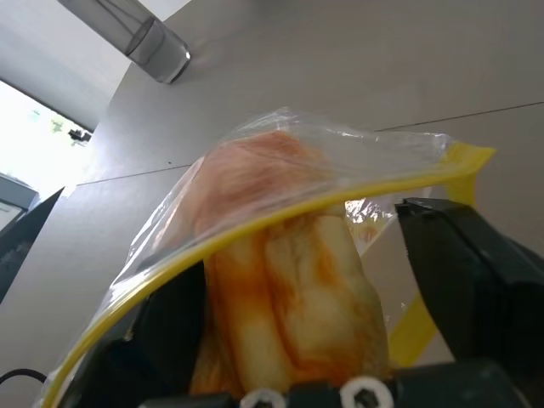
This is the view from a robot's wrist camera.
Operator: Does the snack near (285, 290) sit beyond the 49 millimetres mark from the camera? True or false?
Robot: True.
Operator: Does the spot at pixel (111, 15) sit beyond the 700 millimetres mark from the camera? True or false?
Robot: False.
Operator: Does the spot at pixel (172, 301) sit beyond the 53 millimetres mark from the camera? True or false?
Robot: True.
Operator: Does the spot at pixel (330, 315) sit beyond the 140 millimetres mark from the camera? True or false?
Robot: False.
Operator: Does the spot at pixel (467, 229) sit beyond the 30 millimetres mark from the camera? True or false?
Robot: True.
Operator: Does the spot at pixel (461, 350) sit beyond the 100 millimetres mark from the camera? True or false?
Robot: False.
